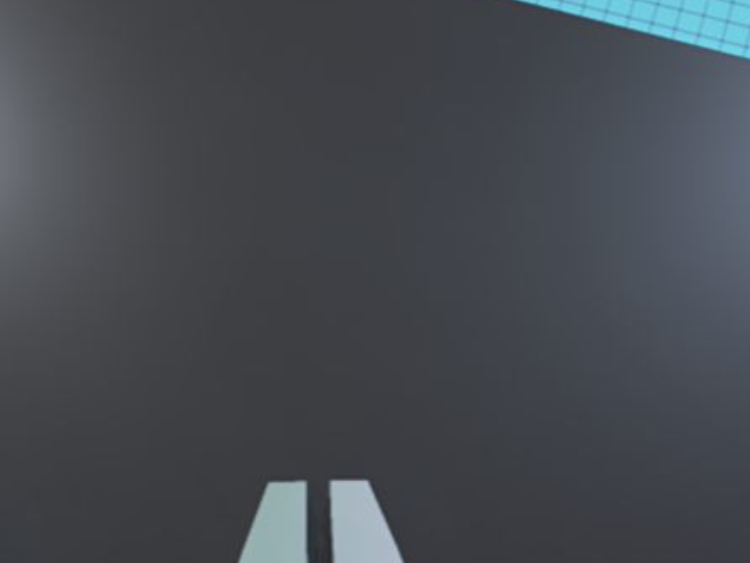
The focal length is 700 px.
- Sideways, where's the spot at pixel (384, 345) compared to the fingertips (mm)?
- That's 20 millimeters right.
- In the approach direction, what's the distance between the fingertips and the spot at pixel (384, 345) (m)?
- 0.071 meters or so.
